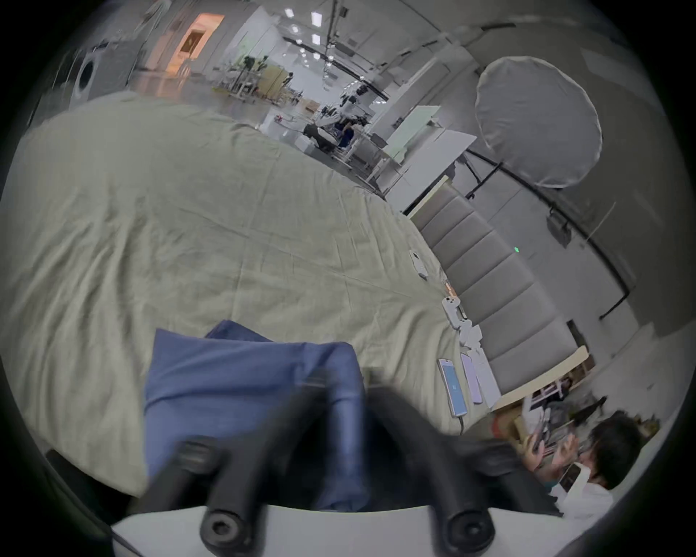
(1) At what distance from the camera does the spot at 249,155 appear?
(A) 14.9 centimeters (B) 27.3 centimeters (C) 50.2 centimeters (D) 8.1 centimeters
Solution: C
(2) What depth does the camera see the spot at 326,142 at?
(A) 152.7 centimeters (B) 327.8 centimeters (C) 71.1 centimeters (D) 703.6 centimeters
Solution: B
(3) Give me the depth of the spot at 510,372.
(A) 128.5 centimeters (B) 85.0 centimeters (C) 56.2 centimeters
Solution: C
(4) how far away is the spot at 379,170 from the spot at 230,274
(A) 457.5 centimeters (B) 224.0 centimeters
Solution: A
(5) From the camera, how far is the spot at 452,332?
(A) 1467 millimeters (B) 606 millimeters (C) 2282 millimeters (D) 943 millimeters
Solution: B
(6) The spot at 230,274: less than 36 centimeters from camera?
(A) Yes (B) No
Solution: A
